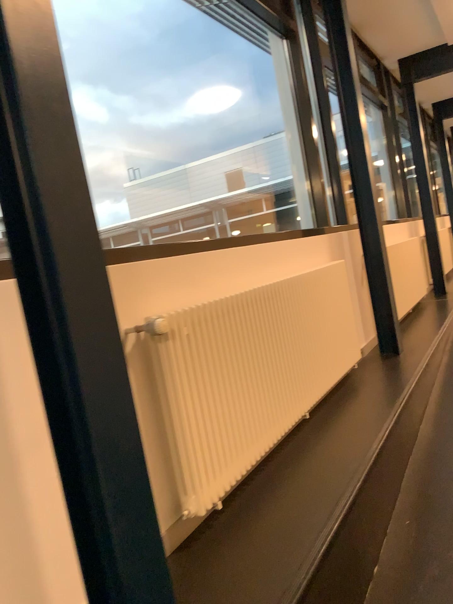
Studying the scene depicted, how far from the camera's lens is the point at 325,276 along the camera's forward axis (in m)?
3.32

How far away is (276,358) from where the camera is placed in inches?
99.0

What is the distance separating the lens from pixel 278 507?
1.95 metres

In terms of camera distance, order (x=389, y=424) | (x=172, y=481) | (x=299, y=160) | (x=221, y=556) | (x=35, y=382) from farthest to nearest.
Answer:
(x=299, y=160), (x=389, y=424), (x=172, y=481), (x=221, y=556), (x=35, y=382)

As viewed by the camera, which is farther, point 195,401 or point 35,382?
point 195,401

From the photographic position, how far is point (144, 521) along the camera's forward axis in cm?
128

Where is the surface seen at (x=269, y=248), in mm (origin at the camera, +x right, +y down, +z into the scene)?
(252, -276, 2895)

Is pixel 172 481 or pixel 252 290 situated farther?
pixel 252 290

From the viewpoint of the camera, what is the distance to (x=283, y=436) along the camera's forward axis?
263 cm

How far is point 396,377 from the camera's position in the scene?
3.45m

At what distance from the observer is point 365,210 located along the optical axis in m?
4.07

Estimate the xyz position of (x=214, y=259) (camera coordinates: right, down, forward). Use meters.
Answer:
(-0.05, -0.17, 2.34)

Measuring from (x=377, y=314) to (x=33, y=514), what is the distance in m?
3.25

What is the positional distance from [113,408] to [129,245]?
82cm

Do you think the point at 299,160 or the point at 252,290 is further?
the point at 299,160

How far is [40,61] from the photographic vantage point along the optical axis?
1.16 m

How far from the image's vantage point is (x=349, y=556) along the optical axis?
1.86 metres

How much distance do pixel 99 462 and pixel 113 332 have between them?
12.7 inches

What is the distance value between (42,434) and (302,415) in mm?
1679

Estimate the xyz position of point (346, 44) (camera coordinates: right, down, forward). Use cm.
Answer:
(97, -200, 399)

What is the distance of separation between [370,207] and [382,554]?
2731 mm

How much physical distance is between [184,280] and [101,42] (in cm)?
307

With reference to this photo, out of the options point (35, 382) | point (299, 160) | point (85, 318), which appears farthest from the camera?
point (299, 160)
